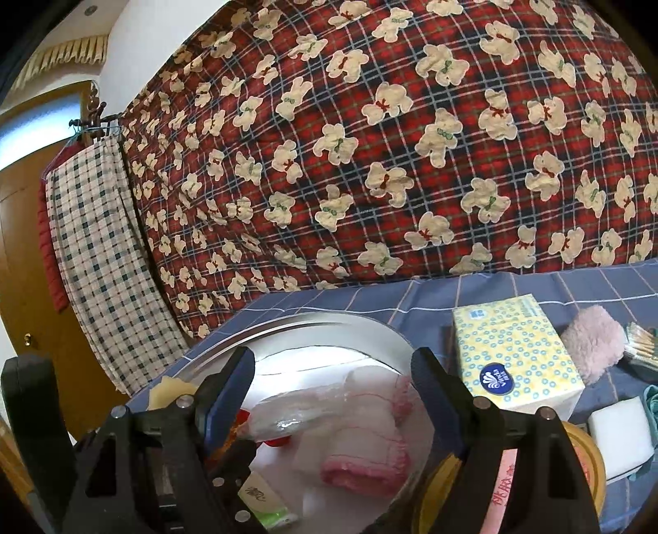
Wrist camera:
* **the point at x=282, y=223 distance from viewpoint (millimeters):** 458
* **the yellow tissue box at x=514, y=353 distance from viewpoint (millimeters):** 143
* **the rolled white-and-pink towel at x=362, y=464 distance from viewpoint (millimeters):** 114
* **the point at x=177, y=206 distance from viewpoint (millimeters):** 650
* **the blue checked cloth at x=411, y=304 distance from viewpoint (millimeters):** 358
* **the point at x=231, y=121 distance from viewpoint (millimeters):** 398
